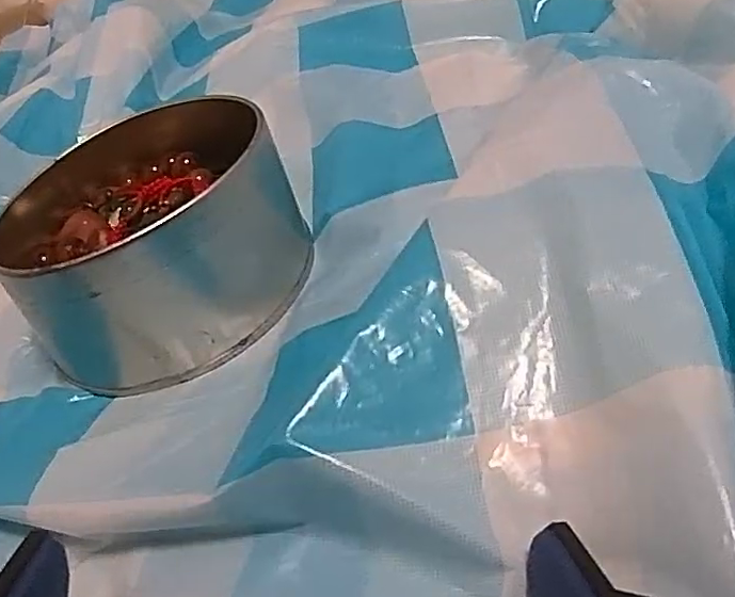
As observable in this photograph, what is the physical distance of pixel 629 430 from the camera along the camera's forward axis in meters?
0.112

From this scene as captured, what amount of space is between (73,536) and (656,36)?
25.9cm

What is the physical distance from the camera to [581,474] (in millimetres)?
112

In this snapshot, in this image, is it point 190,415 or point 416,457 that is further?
point 190,415

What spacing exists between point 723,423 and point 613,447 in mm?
21

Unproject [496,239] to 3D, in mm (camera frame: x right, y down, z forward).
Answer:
(28, -13, 142)

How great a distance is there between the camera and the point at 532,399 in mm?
123

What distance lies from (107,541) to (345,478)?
6.3 cm

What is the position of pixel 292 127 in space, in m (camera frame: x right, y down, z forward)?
(-0.029, -0.071, 0.262)

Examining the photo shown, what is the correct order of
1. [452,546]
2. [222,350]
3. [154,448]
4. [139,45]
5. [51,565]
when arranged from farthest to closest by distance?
1. [139,45]
2. [222,350]
3. [154,448]
4. [452,546]
5. [51,565]

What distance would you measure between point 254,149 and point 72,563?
119mm

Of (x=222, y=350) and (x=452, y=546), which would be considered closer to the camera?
(x=452, y=546)

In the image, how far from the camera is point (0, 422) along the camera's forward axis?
0.613 feet

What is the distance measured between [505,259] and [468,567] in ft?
0.209

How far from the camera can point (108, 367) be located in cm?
17.8

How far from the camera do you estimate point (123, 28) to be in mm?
354

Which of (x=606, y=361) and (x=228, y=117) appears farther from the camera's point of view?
(x=228, y=117)

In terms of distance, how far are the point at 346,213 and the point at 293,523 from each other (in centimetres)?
11.0

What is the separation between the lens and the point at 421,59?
29.3 centimetres

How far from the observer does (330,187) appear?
0.225 m

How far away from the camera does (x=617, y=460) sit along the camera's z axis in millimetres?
111

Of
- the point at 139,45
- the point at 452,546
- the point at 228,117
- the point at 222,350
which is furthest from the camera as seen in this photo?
the point at 139,45

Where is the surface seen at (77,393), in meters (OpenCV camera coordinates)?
(-0.090, 0.029, 0.189)
